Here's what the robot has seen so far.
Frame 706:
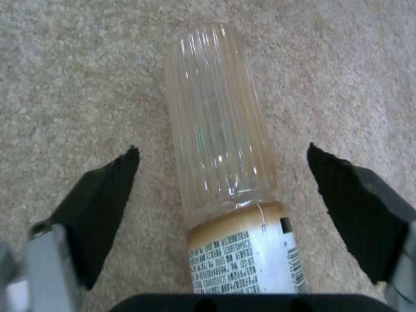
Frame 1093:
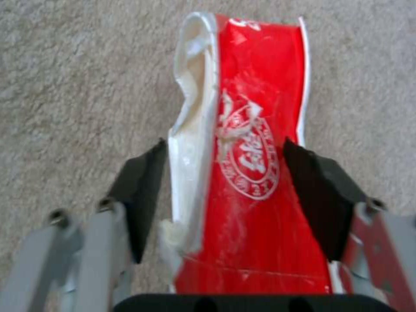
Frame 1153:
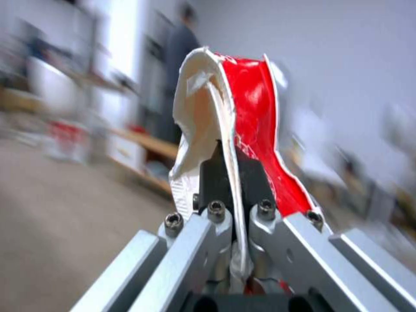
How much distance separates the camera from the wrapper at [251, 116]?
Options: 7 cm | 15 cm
15 cm
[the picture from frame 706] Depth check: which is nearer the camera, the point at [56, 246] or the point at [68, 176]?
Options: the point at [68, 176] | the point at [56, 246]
the point at [56, 246]
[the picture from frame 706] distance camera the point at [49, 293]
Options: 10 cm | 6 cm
6 cm
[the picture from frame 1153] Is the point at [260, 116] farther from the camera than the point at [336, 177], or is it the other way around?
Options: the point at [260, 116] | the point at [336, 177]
the point at [336, 177]
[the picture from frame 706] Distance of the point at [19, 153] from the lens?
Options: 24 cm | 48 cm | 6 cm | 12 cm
12 cm
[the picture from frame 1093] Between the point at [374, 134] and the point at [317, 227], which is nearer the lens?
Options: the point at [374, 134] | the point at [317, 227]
the point at [317, 227]
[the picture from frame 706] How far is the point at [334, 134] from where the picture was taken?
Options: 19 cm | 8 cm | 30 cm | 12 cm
19 cm
